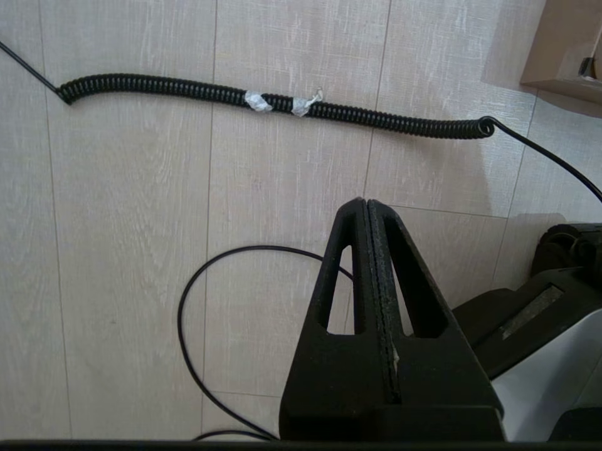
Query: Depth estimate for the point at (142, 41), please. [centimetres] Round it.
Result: 51 cm.
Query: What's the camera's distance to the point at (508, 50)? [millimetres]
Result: 493 mm.
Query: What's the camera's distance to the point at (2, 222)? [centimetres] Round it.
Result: 58 cm.
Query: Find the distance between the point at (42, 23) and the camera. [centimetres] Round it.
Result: 51 cm.
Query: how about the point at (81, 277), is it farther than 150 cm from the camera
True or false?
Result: False.
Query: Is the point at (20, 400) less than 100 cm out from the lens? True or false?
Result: True.
